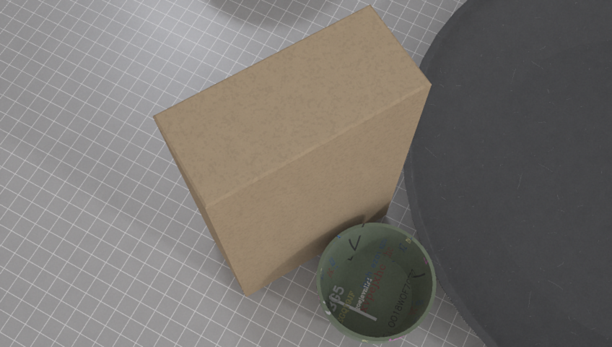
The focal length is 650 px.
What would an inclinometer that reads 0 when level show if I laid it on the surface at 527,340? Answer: 26°
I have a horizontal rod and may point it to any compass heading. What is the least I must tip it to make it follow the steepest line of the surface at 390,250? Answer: 72°
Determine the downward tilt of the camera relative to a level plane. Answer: 68°
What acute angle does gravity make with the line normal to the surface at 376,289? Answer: 0°
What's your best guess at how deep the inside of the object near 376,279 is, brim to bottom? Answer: 1.1 inches
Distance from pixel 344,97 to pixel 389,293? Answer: 5.1 inches
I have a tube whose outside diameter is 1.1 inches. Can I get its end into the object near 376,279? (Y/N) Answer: Y
